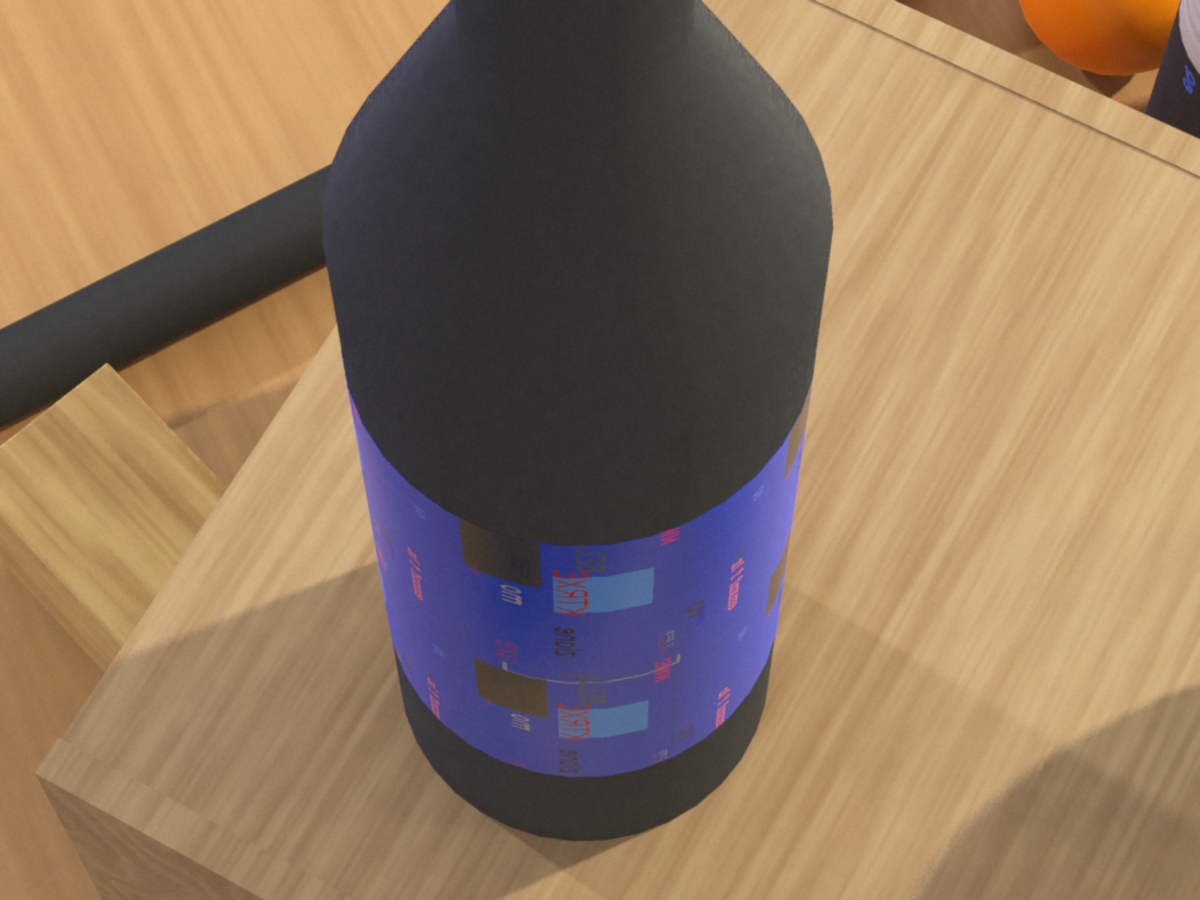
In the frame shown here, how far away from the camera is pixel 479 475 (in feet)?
1.450

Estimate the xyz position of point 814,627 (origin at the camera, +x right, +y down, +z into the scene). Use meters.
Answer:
(0.044, 0.037, 0.614)

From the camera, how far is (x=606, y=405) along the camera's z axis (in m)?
0.421

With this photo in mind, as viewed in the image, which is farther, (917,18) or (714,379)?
(917,18)

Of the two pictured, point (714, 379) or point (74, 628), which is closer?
point (714, 379)

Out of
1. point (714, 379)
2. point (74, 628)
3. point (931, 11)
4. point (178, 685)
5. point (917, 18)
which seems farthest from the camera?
point (931, 11)

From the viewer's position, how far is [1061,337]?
2.108ft

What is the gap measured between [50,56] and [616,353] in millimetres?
532

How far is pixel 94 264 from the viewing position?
0.877 meters

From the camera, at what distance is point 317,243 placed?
2.814ft

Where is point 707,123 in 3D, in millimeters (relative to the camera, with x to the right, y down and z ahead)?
(14, -44, 401)

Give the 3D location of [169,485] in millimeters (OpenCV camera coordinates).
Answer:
(-113, 9, 779)

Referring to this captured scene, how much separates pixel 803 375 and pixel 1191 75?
0.370 metres

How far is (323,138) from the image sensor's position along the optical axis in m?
0.895

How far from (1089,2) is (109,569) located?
1.070 ft

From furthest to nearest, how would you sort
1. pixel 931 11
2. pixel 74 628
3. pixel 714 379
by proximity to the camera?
pixel 931 11
pixel 74 628
pixel 714 379

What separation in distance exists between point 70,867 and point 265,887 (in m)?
0.224

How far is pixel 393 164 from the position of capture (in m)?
0.415

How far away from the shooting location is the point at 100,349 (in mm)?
842

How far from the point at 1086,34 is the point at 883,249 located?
24.3 cm

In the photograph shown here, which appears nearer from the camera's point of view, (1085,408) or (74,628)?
(1085,408)

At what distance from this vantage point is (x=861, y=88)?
2.195ft

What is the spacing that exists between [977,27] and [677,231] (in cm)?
52.7
